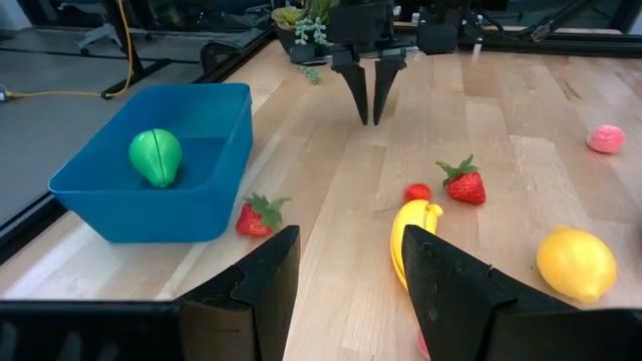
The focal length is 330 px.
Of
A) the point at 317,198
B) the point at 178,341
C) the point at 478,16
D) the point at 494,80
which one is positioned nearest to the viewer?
the point at 178,341

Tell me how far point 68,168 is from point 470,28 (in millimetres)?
669

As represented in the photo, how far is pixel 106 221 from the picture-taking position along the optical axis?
0.829 feet

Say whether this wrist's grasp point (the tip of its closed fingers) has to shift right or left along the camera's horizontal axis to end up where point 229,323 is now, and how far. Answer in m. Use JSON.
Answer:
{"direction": "left", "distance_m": 0.024}

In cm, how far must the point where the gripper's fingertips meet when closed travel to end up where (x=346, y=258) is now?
15.4

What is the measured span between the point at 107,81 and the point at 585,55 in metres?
3.101

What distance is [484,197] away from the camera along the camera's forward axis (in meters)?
0.295

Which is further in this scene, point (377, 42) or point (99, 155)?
point (377, 42)

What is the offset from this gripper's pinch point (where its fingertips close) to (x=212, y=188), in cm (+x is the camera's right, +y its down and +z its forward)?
(-9.3, -1.6, 13.0)

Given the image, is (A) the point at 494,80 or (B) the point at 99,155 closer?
(B) the point at 99,155

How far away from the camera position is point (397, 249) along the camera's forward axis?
242 millimetres

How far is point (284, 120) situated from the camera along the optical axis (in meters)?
0.432

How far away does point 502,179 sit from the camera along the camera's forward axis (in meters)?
0.329

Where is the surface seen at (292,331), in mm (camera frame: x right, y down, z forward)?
(-21, 97, 213)

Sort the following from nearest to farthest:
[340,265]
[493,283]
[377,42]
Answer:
1. [493,283]
2. [340,265]
3. [377,42]

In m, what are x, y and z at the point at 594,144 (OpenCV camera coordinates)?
(0.301, -0.043, 0.358)

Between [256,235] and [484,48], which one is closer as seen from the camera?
[256,235]

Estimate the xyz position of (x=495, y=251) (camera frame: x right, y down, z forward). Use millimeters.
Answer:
(138, 54, 260)

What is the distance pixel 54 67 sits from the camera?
2.905 meters

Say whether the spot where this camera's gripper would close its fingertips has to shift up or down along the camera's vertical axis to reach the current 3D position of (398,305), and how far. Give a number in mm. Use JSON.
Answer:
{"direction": "down", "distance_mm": 66}

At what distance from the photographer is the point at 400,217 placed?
0.257 m

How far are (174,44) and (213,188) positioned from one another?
12.075 ft

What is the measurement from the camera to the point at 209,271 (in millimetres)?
250

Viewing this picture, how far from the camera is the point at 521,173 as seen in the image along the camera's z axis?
33.5 centimetres

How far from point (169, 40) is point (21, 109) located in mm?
1557

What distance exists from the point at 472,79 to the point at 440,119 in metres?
0.150

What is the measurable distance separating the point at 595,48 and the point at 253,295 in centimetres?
75.6
